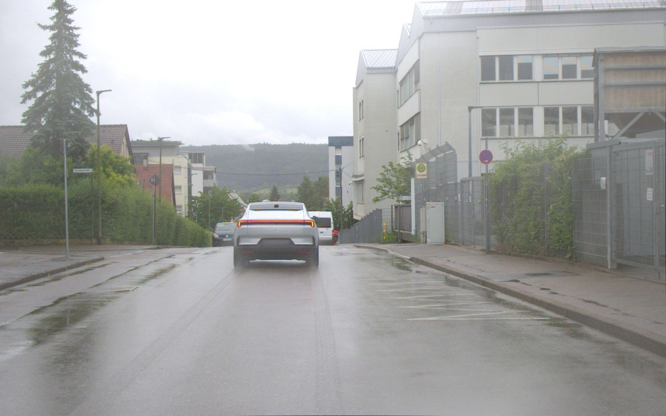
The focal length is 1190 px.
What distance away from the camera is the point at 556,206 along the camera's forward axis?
26.1 metres

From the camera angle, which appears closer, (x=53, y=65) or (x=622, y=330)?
(x=622, y=330)

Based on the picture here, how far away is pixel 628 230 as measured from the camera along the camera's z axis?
2104 cm

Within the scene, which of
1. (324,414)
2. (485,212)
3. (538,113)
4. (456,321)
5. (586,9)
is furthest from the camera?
(538,113)

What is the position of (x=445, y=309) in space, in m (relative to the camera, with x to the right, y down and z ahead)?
(1.57, 1.44, 16.27)

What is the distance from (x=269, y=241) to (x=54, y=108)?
83.7 ft

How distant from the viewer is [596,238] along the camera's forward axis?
22966mm

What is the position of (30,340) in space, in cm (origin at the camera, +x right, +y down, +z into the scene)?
(-330, 150, 1307)

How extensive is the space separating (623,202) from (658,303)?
536 cm

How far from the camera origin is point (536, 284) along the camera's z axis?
20.2 m

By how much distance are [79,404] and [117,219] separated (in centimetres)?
4069

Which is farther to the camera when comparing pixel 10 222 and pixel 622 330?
pixel 10 222

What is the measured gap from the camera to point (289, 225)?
86.2 feet

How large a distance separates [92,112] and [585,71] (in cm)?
3777

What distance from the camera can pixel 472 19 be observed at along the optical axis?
238 feet

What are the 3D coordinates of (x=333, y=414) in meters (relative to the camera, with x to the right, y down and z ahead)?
(0.02, 1.45, 8.24)

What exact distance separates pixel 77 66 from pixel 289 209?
26.2 metres

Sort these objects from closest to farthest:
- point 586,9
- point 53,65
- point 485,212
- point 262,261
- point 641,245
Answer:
point 641,245 → point 262,261 → point 485,212 → point 53,65 → point 586,9

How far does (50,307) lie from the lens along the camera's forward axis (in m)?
17.3

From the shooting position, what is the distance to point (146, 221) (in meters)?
56.3

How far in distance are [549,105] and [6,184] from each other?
122 ft

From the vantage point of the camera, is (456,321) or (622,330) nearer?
(622,330)

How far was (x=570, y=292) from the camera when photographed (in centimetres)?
1831
